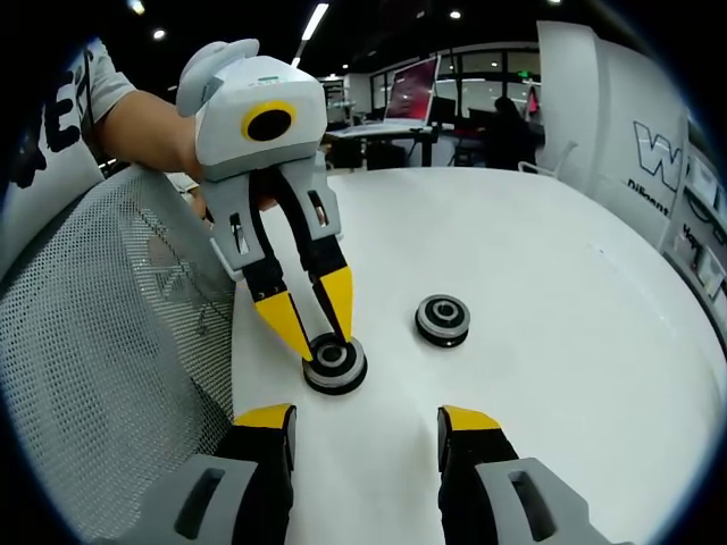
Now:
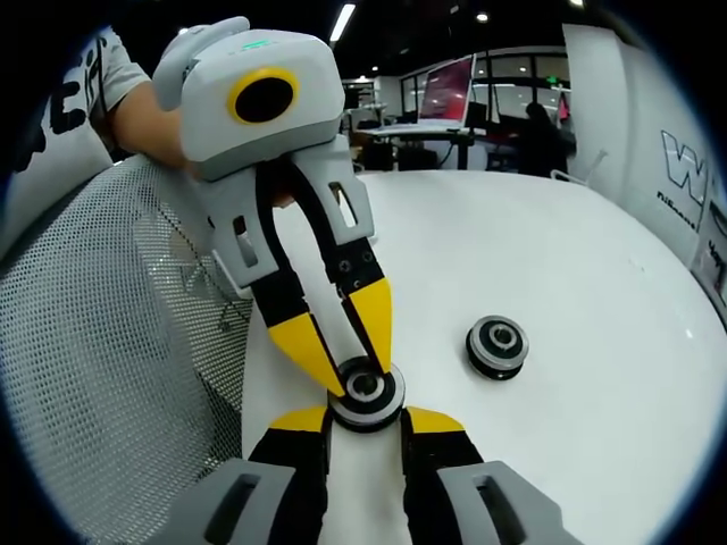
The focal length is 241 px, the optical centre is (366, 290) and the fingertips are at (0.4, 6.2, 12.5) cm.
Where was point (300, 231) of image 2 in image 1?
[280, 229]
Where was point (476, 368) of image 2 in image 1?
[424, 338]
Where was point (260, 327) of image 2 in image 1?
[246, 306]
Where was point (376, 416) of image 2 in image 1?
[341, 379]
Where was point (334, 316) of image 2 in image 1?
[307, 297]
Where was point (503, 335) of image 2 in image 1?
[446, 309]
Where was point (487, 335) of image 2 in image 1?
[432, 310]
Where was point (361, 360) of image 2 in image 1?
[329, 335]
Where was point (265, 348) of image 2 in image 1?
[250, 326]
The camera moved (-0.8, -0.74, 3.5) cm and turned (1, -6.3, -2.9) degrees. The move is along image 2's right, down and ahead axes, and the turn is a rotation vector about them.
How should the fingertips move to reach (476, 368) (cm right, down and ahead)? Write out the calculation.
Same point in image 1: (424, 338)
Lens distortion: too large to triangulate
Estimated depth ~ 13.4 cm
Right of the camera ~ 6.9 cm
Down from the camera ~ 4.9 cm
Offset = (right, down, depth) - fingertips = (6.9, 4.9, 13.4) - (0.4, 6.2, 12.5) = (6.5, -1.3, 0.9) cm
If I closed now, would that point be between the fingertips? no
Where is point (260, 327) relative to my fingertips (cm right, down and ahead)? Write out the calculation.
Same point in image 1: (246, 306)
Lens distortion: too large to triangulate
Estimated depth ~ 17.9 cm
Right of the camera ~ -8.5 cm
Down from the camera ~ 3.0 cm
Offset = (right, down, depth) - fingertips = (-8.5, 3.0, 17.9) - (0.4, 6.2, 12.5) = (-8.9, -3.2, 5.4) cm
If I closed now, would that point be between the fingertips? no
